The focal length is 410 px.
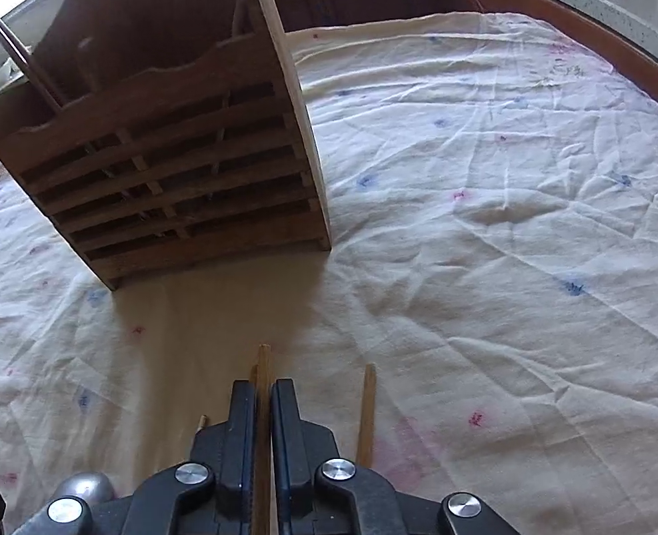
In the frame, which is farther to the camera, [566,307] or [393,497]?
[566,307]

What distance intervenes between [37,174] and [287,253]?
0.446 feet

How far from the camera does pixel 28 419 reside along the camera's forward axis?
0.169 meters

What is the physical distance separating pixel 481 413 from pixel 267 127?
0.461 ft

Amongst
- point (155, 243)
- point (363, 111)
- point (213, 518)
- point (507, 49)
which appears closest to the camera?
point (213, 518)

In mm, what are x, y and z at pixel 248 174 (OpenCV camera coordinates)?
(-35, -41, 176)

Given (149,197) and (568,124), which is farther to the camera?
(568,124)

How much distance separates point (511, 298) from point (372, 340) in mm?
66

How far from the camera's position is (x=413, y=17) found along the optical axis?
966 mm

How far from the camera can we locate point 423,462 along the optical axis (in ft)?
0.441

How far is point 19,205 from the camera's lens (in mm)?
349

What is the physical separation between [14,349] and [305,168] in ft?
0.718

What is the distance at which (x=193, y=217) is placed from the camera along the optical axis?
19.1cm

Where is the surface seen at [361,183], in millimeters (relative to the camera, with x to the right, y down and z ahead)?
(20, -50, 243)

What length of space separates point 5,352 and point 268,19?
25.6 cm

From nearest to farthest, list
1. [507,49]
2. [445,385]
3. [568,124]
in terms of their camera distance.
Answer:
[445,385] < [568,124] < [507,49]

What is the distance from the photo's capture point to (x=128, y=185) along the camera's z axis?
0.567 ft

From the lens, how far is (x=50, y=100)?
16.6 cm

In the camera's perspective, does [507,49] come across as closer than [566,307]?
No

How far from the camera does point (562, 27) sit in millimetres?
427

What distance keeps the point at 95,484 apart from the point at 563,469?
0.192m

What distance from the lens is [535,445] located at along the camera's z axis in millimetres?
128

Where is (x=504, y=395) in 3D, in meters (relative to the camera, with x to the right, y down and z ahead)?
(0.070, 0.048, 0.145)
